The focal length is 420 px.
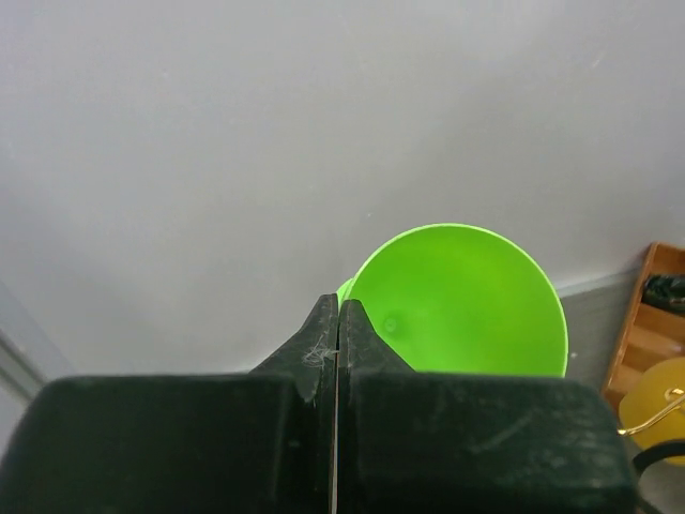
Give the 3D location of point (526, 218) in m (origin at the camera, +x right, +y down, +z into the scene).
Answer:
(0.268, -0.058, 0.610)

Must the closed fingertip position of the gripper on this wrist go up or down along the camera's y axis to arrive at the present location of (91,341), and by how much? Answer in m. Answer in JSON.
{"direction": "down", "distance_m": 0.092}

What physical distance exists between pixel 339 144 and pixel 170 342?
0.36m

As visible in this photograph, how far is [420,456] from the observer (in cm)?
3.0

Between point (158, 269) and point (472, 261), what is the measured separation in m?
0.44

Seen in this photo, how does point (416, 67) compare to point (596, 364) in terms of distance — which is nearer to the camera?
point (416, 67)

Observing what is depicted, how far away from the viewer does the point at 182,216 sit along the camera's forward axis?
47.4 cm

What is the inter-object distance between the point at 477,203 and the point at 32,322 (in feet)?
1.94

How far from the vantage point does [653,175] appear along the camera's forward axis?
61.8 centimetres

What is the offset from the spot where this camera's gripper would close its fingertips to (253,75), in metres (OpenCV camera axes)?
(-0.084, -0.194, 0.253)

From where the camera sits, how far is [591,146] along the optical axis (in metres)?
0.56

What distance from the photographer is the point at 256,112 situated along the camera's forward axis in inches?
16.72

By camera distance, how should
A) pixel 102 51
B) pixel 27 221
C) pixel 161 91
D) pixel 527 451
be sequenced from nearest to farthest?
1. pixel 527 451
2. pixel 102 51
3. pixel 161 91
4. pixel 27 221

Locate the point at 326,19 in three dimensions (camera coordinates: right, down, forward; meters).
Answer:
(-0.015, -0.224, 0.389)

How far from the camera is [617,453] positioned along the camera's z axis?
0.100ft

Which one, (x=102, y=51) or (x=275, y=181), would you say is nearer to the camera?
(x=102, y=51)

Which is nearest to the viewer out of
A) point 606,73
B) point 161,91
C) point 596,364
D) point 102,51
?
point 102,51

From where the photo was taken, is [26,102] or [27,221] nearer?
[26,102]

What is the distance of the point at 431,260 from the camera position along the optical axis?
6.79 inches

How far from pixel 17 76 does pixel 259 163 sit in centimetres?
22.0

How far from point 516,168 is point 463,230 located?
0.45 m

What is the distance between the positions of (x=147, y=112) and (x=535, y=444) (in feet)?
1.47

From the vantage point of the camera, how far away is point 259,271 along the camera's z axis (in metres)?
0.55

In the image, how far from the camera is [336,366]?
0.09 metres

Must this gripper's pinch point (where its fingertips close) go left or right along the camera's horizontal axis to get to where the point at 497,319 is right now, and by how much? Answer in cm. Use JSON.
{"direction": "right", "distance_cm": 6.6}

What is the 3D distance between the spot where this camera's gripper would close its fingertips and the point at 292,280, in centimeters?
42.7

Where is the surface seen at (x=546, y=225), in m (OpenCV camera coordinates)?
(0.307, -0.051, 0.629)
